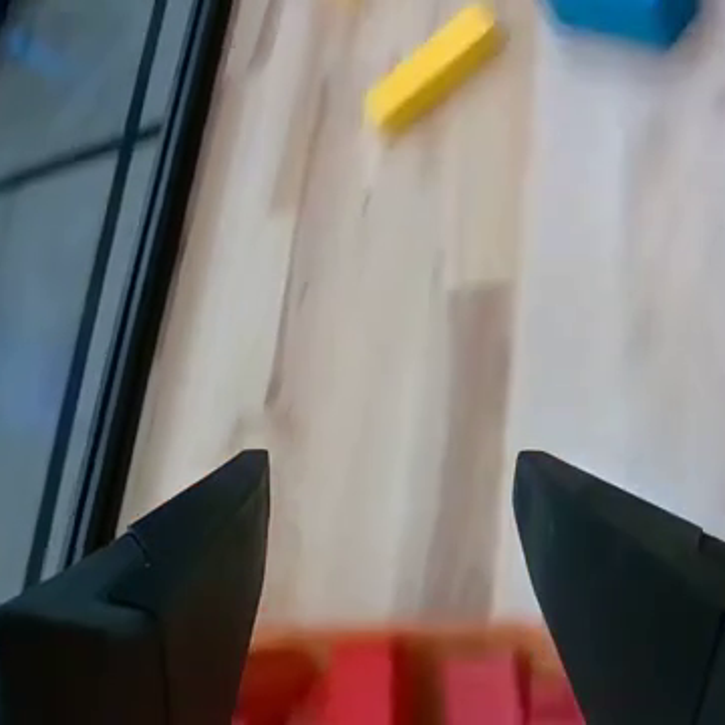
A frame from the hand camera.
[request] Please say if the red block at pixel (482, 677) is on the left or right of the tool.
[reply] Right.
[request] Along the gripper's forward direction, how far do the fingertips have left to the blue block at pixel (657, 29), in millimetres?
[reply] 206 millimetres.
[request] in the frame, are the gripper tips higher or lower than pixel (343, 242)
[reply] Lower.
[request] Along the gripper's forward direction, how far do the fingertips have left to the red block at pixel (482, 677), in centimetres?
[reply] 8.1 centimetres.
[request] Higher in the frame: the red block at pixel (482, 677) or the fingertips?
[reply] The fingertips.
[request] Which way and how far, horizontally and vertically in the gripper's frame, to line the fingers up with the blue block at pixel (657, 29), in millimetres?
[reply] Right 123 millimetres and up 97 millimetres.
